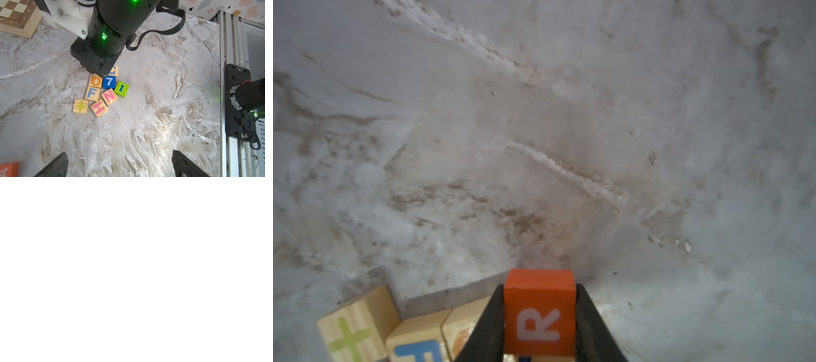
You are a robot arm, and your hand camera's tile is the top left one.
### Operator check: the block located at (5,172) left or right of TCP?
left

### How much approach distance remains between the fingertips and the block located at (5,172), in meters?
0.051

